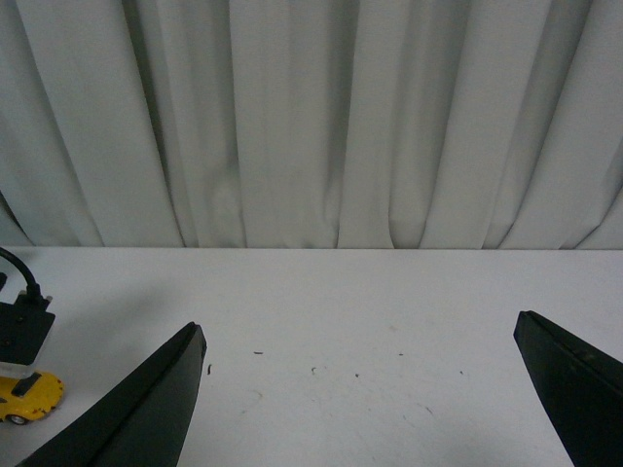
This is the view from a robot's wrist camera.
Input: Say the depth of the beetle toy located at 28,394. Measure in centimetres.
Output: 34.3
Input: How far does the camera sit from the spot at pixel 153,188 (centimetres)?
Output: 55.9
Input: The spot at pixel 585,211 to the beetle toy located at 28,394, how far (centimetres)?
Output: 69.8
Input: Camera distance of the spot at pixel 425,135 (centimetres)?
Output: 51.0
